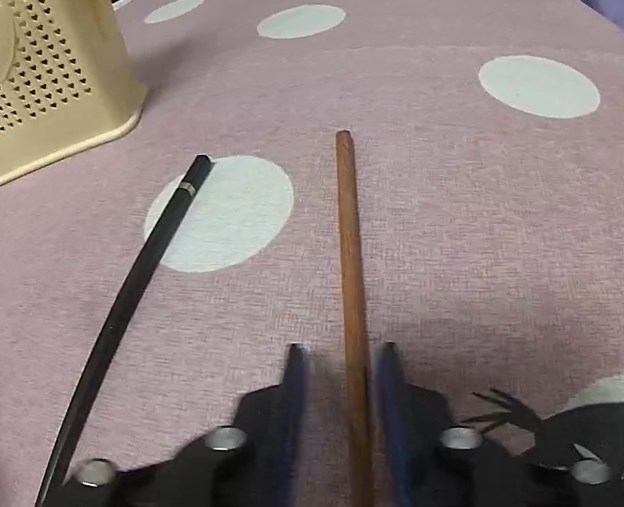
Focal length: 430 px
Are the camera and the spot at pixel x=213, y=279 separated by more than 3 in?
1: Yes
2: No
1

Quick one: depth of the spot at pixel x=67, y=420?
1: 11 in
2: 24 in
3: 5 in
3

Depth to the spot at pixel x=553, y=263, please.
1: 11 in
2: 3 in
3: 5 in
3

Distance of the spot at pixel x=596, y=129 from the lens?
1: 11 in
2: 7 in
2

